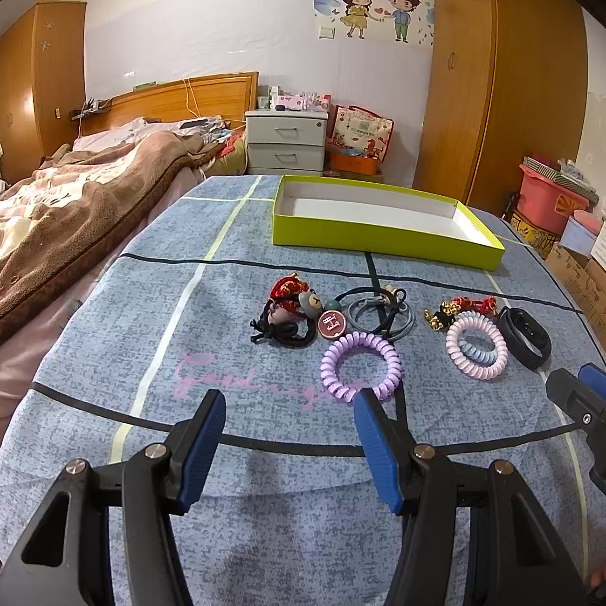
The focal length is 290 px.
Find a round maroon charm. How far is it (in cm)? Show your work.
Pixel: (333, 322)
Opposite edges: (317, 325), (346, 325)
Size in pixels = 346 - 317 = 29 px
Real size ~ 2.0 cm
Depth = focal length * real size / size in pixels = 290 * 2.0 / 29 = 20.0 cm
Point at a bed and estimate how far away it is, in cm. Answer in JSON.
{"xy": [246, 536], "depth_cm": 10.3}
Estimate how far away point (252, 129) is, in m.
1.137
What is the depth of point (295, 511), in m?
0.112
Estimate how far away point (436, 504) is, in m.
0.053
